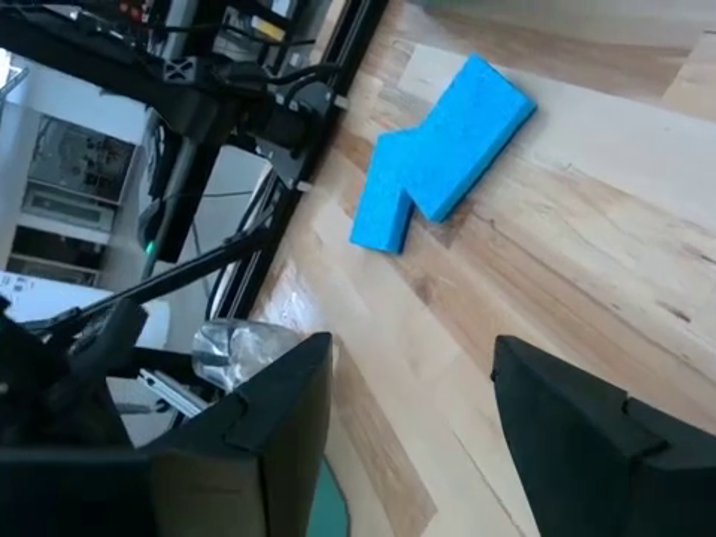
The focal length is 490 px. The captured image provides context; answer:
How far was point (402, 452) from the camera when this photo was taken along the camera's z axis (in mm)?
346

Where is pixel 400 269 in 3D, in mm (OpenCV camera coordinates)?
(35, 1, 400)

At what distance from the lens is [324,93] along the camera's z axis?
551 millimetres

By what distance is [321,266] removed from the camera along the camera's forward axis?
0.52m

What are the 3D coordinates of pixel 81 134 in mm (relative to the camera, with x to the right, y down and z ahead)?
(-2745, -1324, 4841)

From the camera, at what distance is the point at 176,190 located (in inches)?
40.04

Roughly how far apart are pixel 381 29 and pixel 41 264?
5435 millimetres

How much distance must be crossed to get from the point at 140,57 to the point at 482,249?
15.36 inches

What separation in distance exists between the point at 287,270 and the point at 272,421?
0.53 m

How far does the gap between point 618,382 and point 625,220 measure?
82 mm

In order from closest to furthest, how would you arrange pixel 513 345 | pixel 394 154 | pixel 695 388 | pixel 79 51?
pixel 513 345, pixel 695 388, pixel 394 154, pixel 79 51

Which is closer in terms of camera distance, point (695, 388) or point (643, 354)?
point (695, 388)

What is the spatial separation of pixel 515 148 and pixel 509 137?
1.0 cm

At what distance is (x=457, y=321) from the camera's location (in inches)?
13.01

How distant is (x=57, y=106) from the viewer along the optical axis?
471.3cm

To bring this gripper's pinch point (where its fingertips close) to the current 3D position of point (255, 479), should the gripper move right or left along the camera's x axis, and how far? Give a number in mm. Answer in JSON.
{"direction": "left", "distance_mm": 25}

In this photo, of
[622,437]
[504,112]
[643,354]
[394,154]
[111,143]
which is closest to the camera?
[622,437]

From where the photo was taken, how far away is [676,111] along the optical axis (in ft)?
0.77

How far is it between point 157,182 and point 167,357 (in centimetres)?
53.8

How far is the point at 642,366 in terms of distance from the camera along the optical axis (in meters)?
0.22

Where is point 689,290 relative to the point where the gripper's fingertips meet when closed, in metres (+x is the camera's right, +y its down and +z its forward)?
(0.135, -0.010, 0.103)

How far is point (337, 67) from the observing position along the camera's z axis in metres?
0.55

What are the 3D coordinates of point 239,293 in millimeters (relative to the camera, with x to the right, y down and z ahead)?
(-162, 34, 666)

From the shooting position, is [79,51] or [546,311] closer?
[546,311]

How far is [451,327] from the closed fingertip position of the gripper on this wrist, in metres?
0.23

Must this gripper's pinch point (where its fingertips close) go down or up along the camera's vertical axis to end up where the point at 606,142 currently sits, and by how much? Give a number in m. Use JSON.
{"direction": "up", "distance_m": 0.089}
